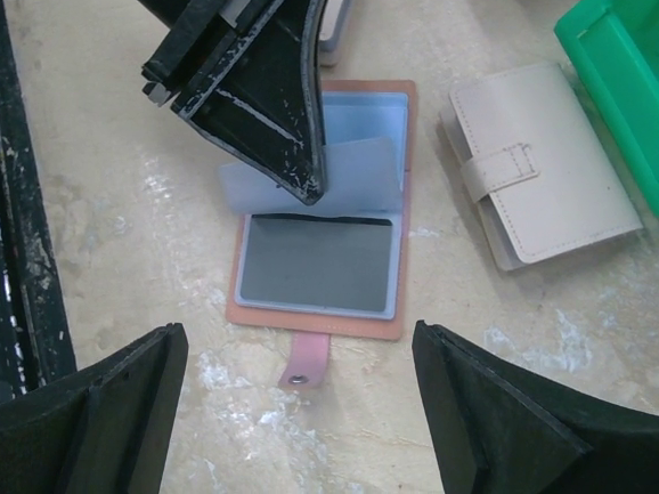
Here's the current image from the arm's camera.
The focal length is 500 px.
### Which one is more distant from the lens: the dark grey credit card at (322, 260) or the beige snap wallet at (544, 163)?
The dark grey credit card lies farther out.

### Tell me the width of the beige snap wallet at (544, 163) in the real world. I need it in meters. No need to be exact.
I'd put it at 0.07 meters.

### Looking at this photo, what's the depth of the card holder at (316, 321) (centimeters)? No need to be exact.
Looks like 29 centimeters.

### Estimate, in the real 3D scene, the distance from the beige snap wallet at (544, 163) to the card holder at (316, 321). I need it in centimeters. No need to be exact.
approx 15 centimeters

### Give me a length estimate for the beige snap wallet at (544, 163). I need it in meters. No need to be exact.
Approximately 0.10 meters.

